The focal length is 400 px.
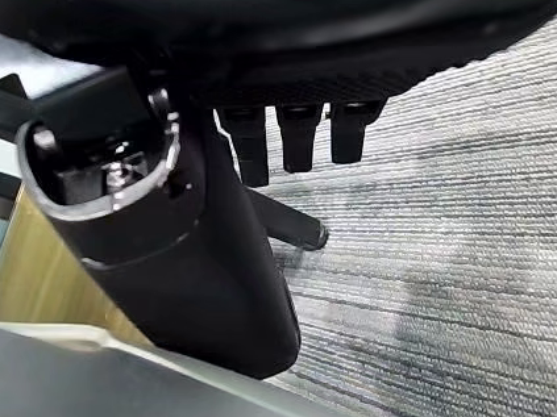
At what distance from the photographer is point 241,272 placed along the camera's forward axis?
82mm

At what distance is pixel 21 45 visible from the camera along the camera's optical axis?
0.059 m

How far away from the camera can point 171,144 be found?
61 mm

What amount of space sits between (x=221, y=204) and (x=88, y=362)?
0.036 m

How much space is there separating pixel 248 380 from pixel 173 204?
49 mm

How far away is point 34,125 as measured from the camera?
6.4 centimetres

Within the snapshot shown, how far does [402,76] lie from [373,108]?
27 millimetres

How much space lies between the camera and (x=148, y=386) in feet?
0.241

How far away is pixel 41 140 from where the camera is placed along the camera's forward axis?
0.064 m

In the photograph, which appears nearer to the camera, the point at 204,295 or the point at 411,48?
the point at 411,48

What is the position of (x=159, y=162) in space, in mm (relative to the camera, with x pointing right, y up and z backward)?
(-19, 7, -62)

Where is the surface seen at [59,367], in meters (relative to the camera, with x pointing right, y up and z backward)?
(-0.036, -0.026, -0.062)

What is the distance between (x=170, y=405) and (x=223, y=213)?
0.039 meters

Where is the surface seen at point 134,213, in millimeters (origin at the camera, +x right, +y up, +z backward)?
(-23, -1, -61)

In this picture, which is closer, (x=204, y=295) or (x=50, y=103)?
(x=50, y=103)

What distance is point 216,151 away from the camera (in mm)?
73

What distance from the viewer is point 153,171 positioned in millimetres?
62

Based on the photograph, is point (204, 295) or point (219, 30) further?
point (204, 295)

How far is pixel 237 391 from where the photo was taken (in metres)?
0.085

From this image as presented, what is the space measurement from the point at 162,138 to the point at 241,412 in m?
0.060

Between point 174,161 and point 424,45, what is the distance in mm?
40
